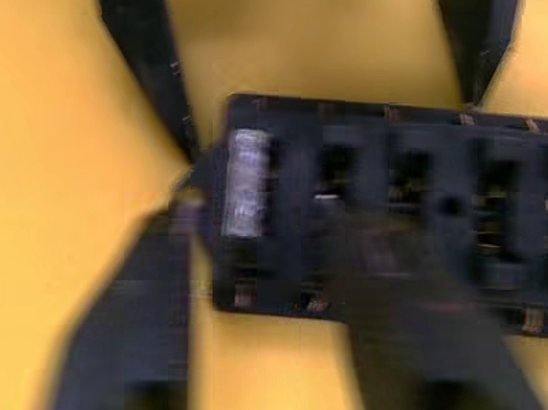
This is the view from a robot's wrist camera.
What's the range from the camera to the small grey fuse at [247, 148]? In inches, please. around 4.8 in
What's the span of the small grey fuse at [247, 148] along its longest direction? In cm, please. around 2.4 cm
